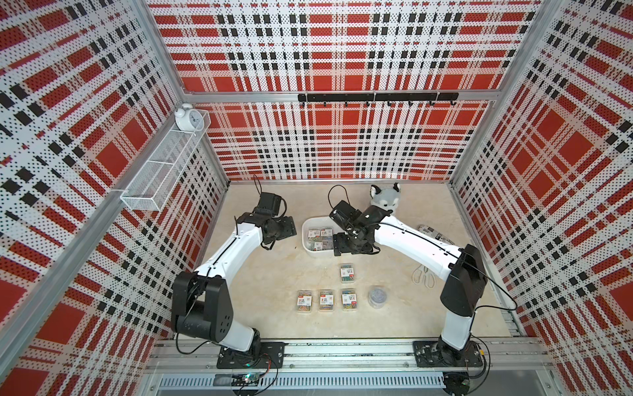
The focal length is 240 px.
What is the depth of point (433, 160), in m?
1.193
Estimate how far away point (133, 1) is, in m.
0.687
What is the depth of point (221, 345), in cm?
53.1
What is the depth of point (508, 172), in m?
0.903
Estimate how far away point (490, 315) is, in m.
0.837
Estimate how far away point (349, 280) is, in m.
0.893
